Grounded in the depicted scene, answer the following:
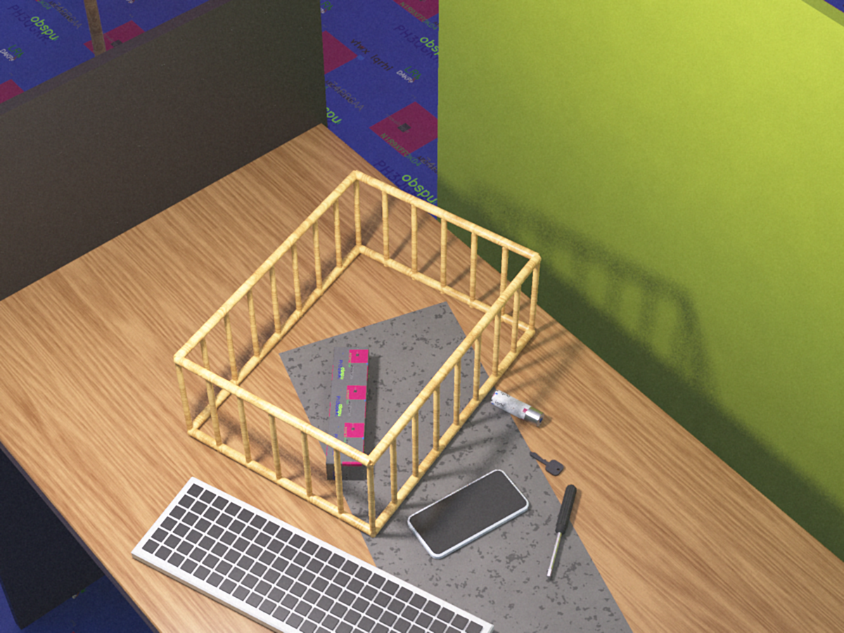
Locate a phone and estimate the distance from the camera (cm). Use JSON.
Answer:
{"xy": [468, 513], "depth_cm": 199.0}

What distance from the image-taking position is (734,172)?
7.073ft

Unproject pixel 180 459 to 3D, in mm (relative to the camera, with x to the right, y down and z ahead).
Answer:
(-312, 185, 2055)

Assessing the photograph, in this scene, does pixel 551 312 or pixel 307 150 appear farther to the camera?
pixel 551 312

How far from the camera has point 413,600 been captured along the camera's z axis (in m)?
1.90

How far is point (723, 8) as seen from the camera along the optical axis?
2.01 m

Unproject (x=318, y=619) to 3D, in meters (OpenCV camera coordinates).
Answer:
(-0.123, 0.359, 1.882)

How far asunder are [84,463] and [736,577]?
837mm

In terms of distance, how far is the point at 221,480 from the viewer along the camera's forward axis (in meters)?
2.03

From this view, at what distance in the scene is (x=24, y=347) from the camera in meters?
2.18

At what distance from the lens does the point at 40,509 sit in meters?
2.58

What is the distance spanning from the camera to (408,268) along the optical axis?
7.398 ft

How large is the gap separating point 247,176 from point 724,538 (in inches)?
35.70

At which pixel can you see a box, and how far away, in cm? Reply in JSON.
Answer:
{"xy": [348, 408], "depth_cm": 206.2}

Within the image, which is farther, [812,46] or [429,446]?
[429,446]

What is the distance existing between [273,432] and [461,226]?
0.39 meters

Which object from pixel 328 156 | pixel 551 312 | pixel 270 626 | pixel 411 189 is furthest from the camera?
pixel 411 189

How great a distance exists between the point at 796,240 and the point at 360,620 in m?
0.78

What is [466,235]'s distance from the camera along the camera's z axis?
2837mm
